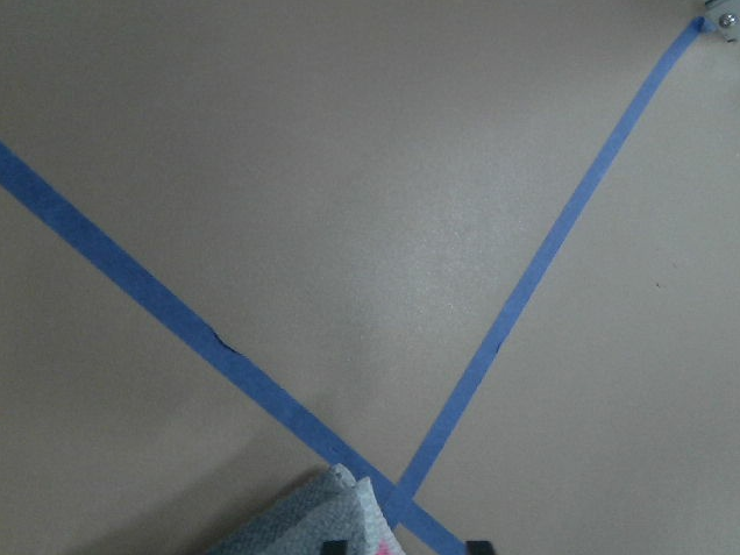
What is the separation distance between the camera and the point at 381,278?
23.2 cm

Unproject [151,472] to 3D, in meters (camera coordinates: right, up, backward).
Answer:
(-0.075, -0.067, -0.185)

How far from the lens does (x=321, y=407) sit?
0.701 feet

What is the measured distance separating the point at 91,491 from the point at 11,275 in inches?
2.95

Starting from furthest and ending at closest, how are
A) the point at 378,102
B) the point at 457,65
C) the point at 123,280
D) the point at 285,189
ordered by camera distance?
the point at 457,65
the point at 378,102
the point at 285,189
the point at 123,280

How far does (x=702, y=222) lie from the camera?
1.100 feet

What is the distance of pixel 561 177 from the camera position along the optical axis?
0.939ft

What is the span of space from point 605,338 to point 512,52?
0.158 m

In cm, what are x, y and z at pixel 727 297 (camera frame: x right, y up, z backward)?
(22.5, -1.2, -33.9)

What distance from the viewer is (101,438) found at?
0.179 metres

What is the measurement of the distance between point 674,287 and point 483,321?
5.56 inches

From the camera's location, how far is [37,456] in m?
0.171

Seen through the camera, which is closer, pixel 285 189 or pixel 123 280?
pixel 123 280

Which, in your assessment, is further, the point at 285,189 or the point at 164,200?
the point at 285,189

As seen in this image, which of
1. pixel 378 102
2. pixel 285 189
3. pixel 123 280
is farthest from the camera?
pixel 378 102

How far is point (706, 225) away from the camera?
1.107ft

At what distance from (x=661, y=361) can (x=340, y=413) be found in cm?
19.7

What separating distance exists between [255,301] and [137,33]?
108mm

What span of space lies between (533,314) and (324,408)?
11.7 cm

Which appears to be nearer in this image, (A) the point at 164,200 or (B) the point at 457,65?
(A) the point at 164,200

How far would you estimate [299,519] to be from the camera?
19.4 cm

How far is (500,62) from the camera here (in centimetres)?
27.6

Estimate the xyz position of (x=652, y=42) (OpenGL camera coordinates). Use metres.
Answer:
(0.175, 0.146, -0.334)
